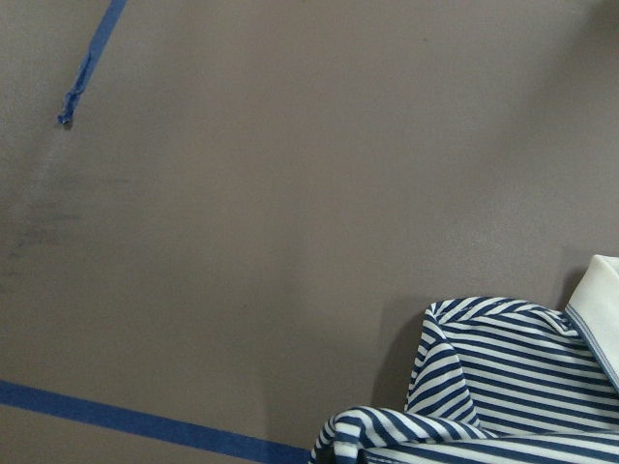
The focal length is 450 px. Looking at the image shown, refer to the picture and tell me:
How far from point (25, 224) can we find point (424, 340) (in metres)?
0.223

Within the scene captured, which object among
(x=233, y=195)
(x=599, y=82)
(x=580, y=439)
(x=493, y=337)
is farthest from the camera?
(x=599, y=82)

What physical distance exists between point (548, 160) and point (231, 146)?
204mm

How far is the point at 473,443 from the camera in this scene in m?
0.181

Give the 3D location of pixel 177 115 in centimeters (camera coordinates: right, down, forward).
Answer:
(-8.2, -7.4, 27.8)

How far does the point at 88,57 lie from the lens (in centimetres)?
28.7

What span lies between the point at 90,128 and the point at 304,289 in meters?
0.161

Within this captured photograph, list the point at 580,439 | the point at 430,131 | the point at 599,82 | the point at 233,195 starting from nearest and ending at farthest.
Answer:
the point at 580,439 < the point at 233,195 < the point at 430,131 < the point at 599,82

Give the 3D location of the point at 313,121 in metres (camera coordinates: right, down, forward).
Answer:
(0.003, -0.072, 0.286)

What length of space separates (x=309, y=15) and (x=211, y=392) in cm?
25.5

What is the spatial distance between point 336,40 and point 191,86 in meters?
0.105

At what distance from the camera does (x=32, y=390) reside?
0.715ft

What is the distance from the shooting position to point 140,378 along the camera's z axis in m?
0.225

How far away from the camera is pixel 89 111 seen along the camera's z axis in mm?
274

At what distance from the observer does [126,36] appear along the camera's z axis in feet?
0.969

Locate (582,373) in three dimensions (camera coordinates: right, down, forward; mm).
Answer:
(146, 74, 239)

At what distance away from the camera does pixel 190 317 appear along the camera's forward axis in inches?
9.33

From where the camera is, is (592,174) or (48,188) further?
(592,174)

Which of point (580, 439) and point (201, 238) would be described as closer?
point (580, 439)

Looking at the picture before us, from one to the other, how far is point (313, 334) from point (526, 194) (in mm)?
161

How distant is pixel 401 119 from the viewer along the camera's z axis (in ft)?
0.961

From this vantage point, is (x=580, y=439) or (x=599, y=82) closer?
(x=580, y=439)

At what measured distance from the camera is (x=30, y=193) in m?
0.252
